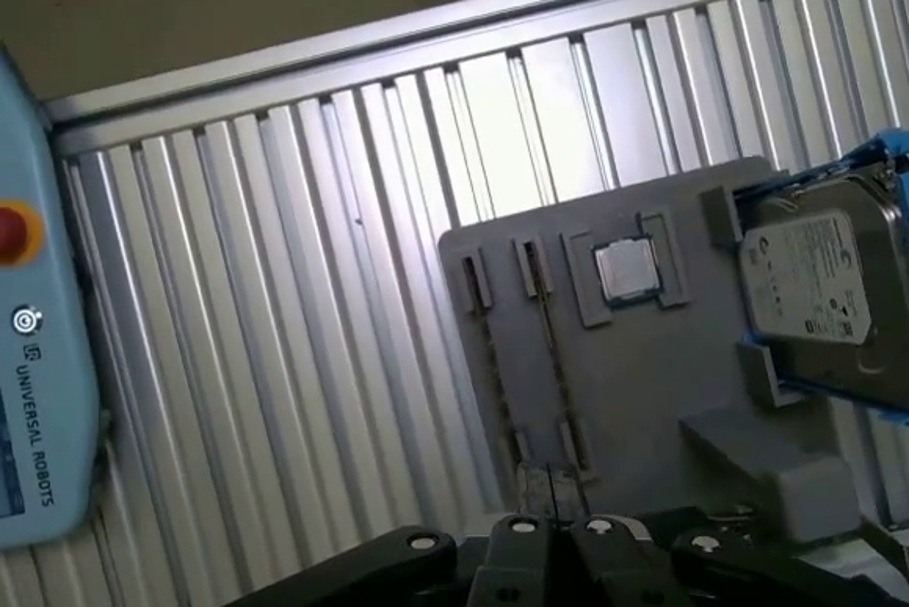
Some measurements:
Is the square silver chip narrow enough to grasp if the fingers open to 2 cm? Return a boolean.
=> false
With the hard drive as the reference, is the grey plastic holder tray near (x=646, y=369) to its left or right in the image?
=> left
From the camera's view, does the hard drive sit to the right or to the left of the square silver chip?
=> right
If someone slid the square silver chip over to the grey plastic holder tray near (x=646, y=369), would it travel up or down in the frame?
=> down
